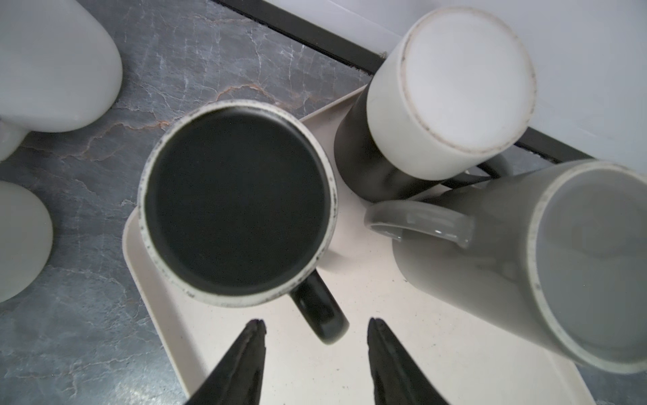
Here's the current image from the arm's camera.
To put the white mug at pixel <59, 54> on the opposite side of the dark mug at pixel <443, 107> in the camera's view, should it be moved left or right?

right

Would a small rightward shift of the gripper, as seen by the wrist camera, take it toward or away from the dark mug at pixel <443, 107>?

toward

